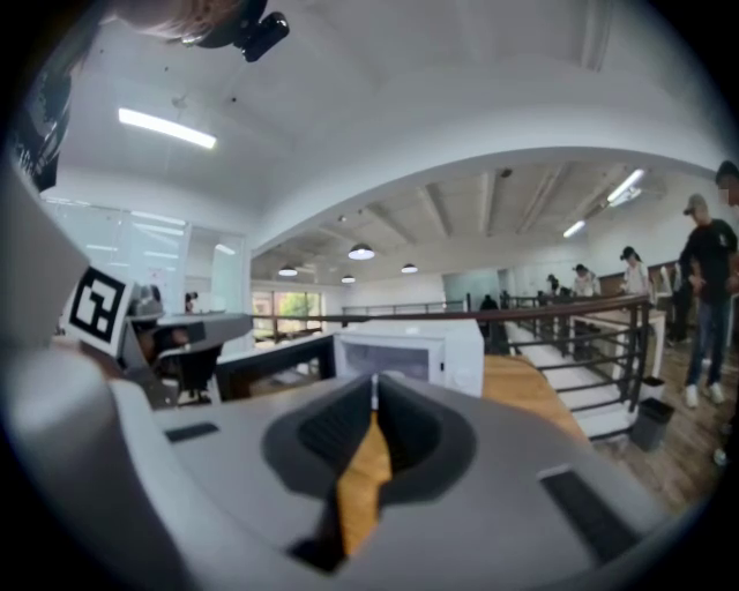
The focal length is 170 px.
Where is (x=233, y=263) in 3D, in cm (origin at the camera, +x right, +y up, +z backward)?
(-246.6, 49.2, -256.9)

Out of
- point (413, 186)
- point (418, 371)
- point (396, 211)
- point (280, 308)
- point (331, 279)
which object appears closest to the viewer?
point (418, 371)

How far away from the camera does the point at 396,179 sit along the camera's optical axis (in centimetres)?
133.1

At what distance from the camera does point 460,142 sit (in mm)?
1050

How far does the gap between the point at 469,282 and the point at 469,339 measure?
17.606ft

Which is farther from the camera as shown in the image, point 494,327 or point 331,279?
point 331,279

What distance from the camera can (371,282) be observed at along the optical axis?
19.588 feet

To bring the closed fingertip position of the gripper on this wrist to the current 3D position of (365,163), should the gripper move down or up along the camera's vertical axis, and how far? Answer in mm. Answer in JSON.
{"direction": "up", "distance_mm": 1344}

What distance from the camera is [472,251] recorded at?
478.5 cm

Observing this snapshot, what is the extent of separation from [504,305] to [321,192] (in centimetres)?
532.6

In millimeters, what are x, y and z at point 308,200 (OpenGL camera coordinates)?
(-806, 1141, -1952)

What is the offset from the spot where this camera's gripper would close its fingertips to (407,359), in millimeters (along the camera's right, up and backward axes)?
(148, -235, -593)

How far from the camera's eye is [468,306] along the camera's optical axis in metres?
4.86

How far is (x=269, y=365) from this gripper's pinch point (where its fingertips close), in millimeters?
330

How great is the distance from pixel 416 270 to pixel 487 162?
14.658 ft

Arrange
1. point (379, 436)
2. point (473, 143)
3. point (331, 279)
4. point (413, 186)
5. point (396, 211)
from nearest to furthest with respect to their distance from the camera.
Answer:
1. point (379, 436)
2. point (473, 143)
3. point (413, 186)
4. point (396, 211)
5. point (331, 279)

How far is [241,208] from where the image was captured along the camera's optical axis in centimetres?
247.6

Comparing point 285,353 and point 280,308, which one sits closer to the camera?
point 285,353

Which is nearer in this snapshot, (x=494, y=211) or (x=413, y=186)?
(x=413, y=186)

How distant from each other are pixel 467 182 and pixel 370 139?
2.58 meters

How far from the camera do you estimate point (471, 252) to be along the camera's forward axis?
479.8 centimetres

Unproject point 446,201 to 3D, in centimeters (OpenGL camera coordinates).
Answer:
(174.6, 216.8, -372.8)

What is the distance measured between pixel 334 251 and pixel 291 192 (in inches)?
138.70

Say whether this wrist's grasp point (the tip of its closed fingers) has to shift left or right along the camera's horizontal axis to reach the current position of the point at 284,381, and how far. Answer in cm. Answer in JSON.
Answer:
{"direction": "left", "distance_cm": 20.8}

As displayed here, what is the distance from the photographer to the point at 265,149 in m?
2.03

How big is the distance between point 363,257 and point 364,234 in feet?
6.07

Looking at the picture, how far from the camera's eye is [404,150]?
129.8 centimetres
